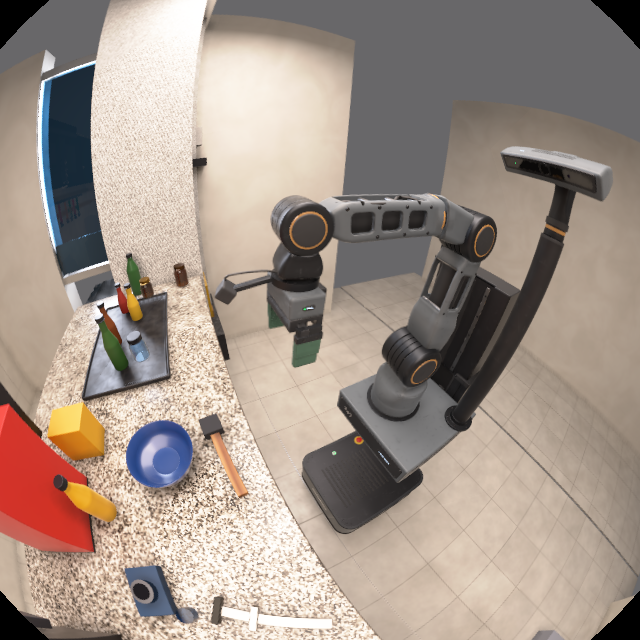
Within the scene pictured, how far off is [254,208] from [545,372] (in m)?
3.332

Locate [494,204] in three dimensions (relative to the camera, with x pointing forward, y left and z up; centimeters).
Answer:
(220.4, -200.4, 132.7)

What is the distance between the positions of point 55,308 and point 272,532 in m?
2.148

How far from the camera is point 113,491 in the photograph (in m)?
0.351

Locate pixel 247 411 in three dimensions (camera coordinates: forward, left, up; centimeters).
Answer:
(160.2, 49.6, -62.6)

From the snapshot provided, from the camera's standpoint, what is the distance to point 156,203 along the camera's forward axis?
93.3cm

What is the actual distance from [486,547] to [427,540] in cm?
40.8

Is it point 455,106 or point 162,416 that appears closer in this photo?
point 162,416

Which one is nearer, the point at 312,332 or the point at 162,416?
the point at 312,332

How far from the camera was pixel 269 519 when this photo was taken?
0.392 metres

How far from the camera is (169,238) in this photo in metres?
1.060

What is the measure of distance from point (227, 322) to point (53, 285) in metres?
1.553

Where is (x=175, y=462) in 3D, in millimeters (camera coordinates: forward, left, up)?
(456, 336, -332)

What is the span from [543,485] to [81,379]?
268.3 cm

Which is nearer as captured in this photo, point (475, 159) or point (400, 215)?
point (400, 215)

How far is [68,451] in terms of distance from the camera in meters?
0.346

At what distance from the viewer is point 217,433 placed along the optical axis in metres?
0.533

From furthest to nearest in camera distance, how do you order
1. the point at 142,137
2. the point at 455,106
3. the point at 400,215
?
the point at 455,106 → the point at 142,137 → the point at 400,215

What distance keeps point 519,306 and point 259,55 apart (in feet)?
6.716

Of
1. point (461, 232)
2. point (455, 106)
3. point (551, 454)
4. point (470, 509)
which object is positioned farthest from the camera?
point (455, 106)

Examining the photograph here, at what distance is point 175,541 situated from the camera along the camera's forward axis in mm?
308

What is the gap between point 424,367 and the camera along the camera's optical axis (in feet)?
1.708

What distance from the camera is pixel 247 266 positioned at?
192.9 centimetres
